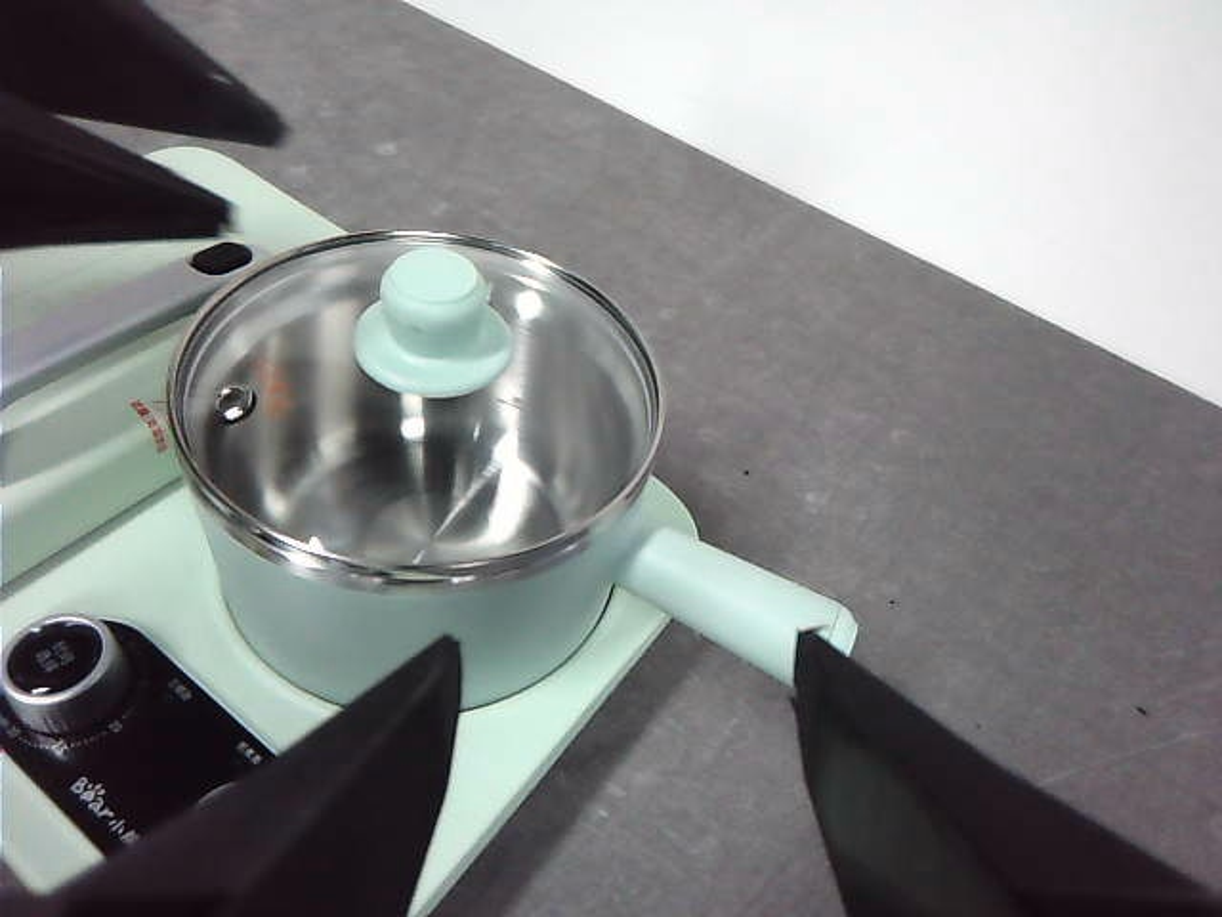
**If the knob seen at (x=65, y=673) were turned to face the lid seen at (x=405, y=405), would it be facing to the left or right in the photo?**
right

**From the camera's view, which of left or right makes the statement 'the lid lies to the ___ of the knob' untrue?**
left

**Suppose you tipped the photo onto its side so its top edge faced right. Which of the knob or the lid would sit nearer the left edge?**
the knob

**Which is nearer to bumping into the top border of the picture: the lid or the knob?**
the lid

